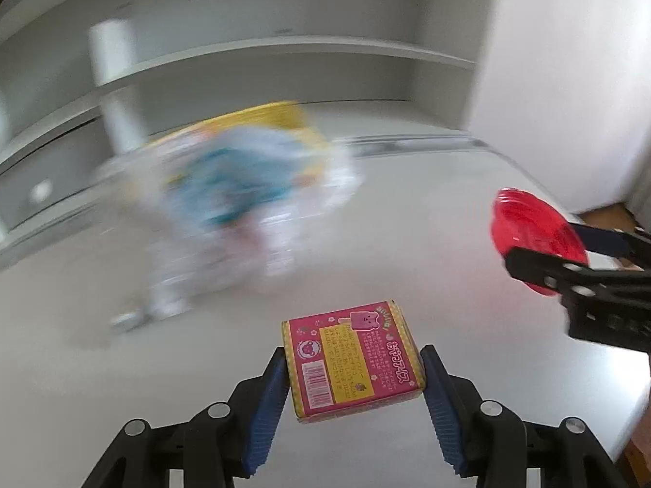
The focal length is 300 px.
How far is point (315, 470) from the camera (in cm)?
12.5
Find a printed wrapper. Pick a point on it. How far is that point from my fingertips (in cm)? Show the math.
Where the fingertips would meet: pixel (349, 357), depth ≈ 13.1 cm
Printed wrapper: pixel (354, 358), depth ≈ 10.8 cm
Forward = object depth - fingertip depth = 10.8 - 13.1 = -2.3 cm
Right of the fingertips ≈ 0.2 cm
Down from the fingertips ≈ -0.5 cm
Distance = sqrt(forward^2 + right^2 + down^2) = sqrt((-2.3)^2 + 0.2^2 + (-0.5)^2) = 2.4 cm
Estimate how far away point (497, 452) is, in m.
0.057
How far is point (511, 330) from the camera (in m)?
0.189
